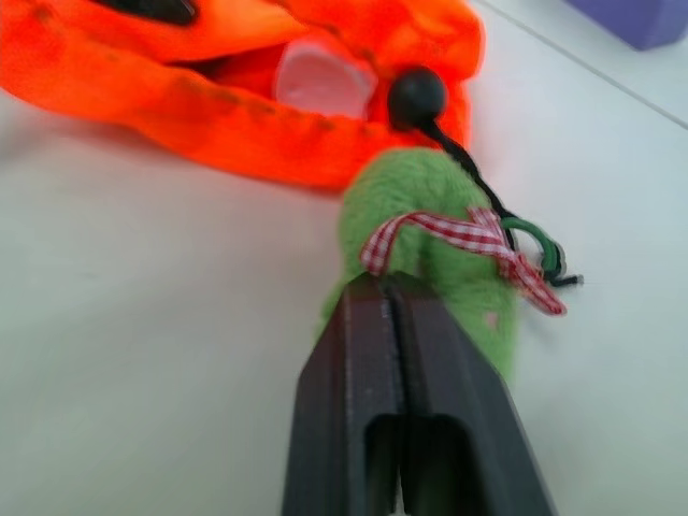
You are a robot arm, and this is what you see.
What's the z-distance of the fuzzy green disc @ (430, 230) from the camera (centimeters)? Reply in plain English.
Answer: Around 10 centimeters.
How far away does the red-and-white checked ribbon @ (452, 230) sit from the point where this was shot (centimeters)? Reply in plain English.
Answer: Depth: 10 centimeters.
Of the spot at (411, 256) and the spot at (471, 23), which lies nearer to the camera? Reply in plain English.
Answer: That would be the spot at (411, 256).
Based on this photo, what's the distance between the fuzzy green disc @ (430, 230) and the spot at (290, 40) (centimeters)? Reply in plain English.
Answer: About 9 centimeters apart.
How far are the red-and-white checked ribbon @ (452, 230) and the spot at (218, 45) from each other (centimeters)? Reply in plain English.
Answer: ~9 centimeters
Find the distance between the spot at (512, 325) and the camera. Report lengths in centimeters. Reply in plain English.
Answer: 10 centimeters.
